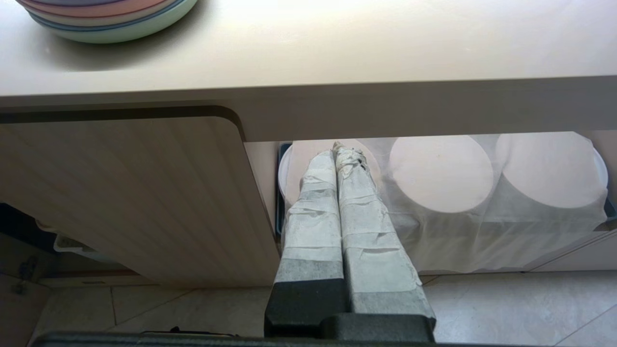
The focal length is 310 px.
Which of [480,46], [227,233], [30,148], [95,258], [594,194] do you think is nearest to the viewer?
[480,46]

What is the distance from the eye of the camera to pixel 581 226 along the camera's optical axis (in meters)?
0.755

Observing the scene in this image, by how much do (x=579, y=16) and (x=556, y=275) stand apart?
112.4cm

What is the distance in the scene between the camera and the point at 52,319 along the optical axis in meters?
1.021

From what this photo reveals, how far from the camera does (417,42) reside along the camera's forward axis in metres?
0.334

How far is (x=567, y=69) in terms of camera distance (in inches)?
12.35

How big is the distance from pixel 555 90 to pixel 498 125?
0.071m

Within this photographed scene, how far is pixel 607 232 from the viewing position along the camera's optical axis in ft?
2.589

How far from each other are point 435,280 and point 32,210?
1.094 metres

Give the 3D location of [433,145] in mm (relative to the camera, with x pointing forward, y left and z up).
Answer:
(760, -312, 75)

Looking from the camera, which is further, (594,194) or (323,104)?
(594,194)

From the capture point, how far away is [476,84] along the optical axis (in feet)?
1.018

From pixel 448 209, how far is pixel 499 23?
429 mm

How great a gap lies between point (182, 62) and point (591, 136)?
3.292 ft

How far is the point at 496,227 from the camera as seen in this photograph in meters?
0.714

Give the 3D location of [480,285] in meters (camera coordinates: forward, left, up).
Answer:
(1.057, -0.602, -0.380)

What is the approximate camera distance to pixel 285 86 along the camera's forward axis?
30.4 centimetres

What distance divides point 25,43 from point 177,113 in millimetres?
193

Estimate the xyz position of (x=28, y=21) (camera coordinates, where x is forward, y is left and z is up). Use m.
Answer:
(0.359, 0.330, 0.183)

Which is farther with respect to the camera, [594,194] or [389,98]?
[594,194]

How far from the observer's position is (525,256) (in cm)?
86.6

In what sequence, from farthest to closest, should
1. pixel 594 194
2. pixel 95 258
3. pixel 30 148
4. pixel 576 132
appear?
pixel 95 258 → pixel 576 132 → pixel 594 194 → pixel 30 148

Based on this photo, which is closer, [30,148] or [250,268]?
[30,148]
